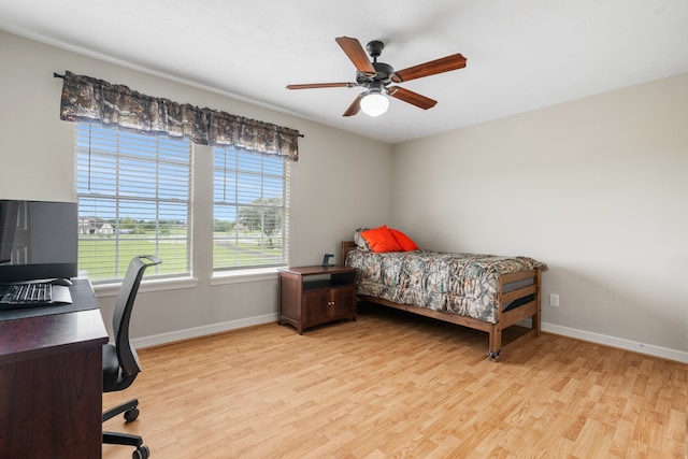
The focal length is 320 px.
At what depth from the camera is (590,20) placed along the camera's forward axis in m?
2.08

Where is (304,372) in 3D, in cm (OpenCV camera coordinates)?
(-31, 111, 253)

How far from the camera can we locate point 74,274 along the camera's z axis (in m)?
2.14

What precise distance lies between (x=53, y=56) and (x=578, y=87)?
448cm

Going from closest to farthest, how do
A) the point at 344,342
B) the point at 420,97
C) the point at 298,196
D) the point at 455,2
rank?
the point at 455,2, the point at 420,97, the point at 344,342, the point at 298,196

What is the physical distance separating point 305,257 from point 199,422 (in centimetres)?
236

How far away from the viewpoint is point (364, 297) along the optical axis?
157 inches

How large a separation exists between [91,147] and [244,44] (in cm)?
153

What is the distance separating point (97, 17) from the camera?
215cm

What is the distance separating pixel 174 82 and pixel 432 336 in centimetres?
357

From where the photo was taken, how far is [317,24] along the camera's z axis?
7.13ft

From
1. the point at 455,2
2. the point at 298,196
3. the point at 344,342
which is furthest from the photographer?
the point at 298,196

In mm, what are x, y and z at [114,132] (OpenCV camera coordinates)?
(-1962, -827, 2777)

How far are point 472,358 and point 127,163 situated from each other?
3.48 metres

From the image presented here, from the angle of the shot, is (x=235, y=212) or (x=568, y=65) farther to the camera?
(x=235, y=212)

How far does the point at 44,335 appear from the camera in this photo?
1.06m

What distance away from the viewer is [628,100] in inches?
120

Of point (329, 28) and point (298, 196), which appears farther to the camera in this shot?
point (298, 196)

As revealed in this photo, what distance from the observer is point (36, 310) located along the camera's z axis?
54.0 inches

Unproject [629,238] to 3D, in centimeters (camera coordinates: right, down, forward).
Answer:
(268, 8, 306)

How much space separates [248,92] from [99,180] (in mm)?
1573

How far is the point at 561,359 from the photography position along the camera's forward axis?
284 cm

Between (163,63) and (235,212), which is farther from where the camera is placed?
(235,212)
